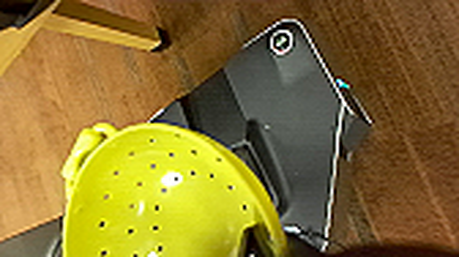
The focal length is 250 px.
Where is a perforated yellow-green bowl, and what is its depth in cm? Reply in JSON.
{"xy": [168, 198], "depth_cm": 16.7}
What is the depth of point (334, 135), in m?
0.515
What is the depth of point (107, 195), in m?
0.155
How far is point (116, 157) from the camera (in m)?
0.150
